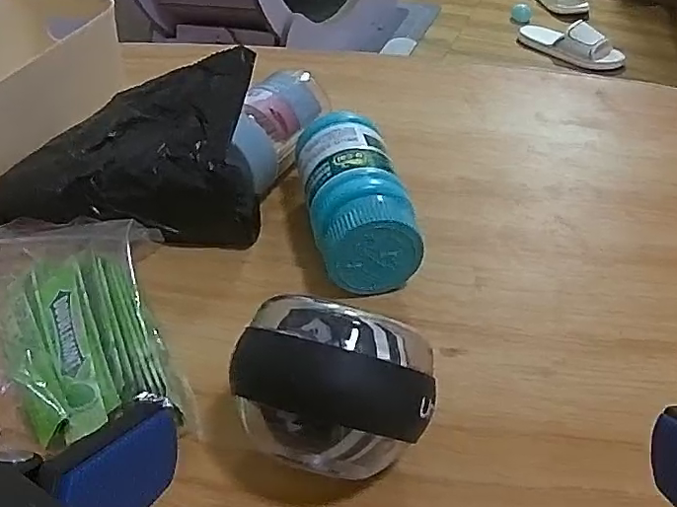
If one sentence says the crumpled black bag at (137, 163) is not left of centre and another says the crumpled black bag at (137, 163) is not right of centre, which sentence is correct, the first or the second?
The second
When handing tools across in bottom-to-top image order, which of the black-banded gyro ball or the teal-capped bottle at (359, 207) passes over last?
The teal-capped bottle
